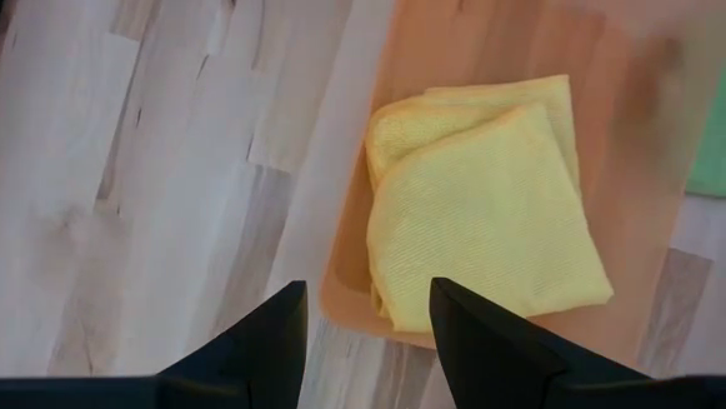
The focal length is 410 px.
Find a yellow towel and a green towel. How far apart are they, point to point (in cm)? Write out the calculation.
Yellow towel: at (477, 222), depth ≈ 24.5 cm
Green towel: at (707, 176), depth ≈ 27.8 cm
Difference in the image plane ≈ 17.6 cm
Depth difference = 27.8 − 24.5 = 3.3 cm
Distance = √(difference in the image plane² + depth difference²) = √(17.6² + 3.3²) = 17.9 cm
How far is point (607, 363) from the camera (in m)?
0.061
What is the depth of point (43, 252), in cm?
28.1
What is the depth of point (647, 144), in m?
0.289
